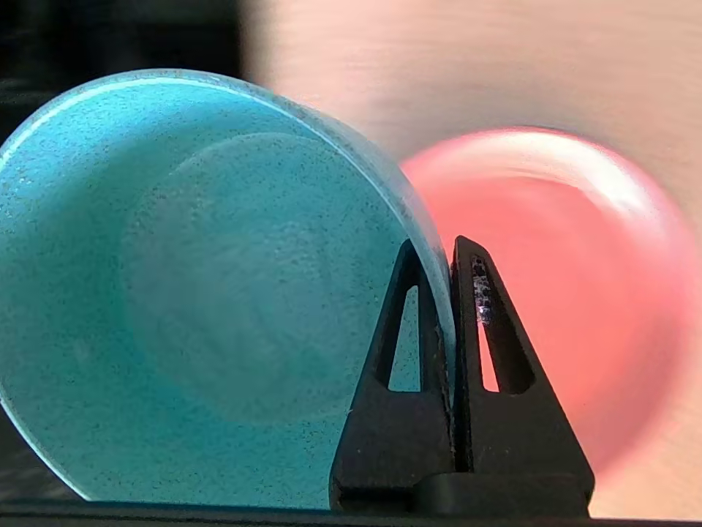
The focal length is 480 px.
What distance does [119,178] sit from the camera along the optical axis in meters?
0.170

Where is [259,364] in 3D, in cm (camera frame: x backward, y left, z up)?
(-19.3, 3.6, -4.1)

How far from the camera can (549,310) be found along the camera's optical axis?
0.266 m

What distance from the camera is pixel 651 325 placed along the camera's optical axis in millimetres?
254

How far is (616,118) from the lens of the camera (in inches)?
9.87

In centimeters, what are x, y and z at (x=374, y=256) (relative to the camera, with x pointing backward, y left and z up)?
(-17.4, -0.9, 0.2)

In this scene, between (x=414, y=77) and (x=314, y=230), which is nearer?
(x=314, y=230)

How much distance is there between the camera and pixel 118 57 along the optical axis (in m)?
0.239

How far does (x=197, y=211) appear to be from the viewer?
0.599 ft

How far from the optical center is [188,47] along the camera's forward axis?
23.9cm

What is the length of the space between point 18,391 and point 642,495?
33.7cm

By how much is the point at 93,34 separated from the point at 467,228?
0.209 m

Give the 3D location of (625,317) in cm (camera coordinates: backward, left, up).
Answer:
(-25.8, -15.9, -3.1)

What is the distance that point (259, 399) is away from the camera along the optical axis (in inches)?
7.64

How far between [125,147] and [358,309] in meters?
0.096

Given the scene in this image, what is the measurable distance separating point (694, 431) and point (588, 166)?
0.616 feet

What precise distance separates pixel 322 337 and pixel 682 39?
0.255m

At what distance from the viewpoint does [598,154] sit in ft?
0.784

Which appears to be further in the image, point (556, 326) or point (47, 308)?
point (556, 326)

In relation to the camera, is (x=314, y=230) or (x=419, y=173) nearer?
(x=314, y=230)

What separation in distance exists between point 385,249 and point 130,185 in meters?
0.093
